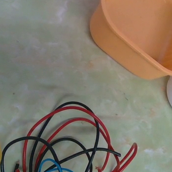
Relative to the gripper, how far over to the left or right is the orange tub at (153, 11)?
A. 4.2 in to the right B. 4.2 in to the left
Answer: A. 4.2 in to the right
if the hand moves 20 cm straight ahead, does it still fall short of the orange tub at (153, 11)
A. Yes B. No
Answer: A. Yes
